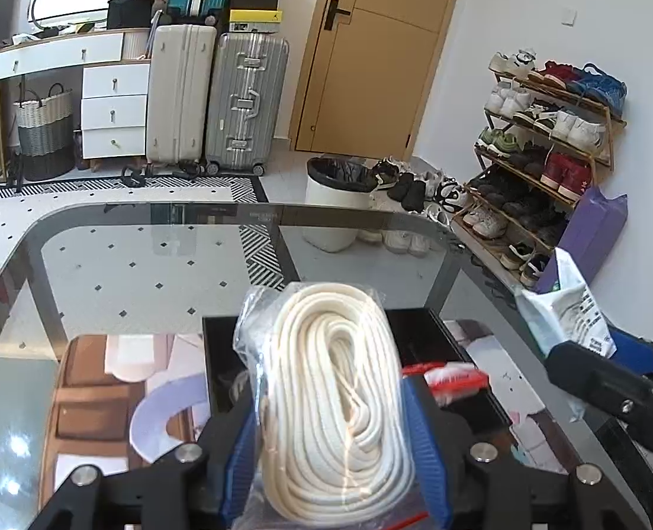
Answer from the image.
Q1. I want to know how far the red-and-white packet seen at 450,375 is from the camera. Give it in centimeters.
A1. 20.9 centimeters

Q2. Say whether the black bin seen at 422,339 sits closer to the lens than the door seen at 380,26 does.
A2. yes

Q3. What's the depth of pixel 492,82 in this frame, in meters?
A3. 1.843 meters

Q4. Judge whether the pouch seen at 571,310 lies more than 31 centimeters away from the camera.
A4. no

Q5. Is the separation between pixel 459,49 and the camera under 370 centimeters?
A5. yes

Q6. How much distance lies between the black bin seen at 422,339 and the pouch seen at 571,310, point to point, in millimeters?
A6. 153 millimeters

